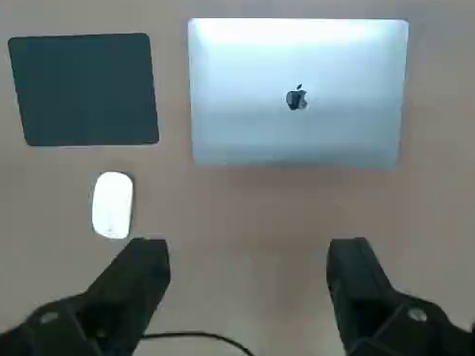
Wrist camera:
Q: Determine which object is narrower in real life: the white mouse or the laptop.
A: The white mouse.
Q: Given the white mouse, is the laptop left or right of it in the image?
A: Right.
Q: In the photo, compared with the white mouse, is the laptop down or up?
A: Up.
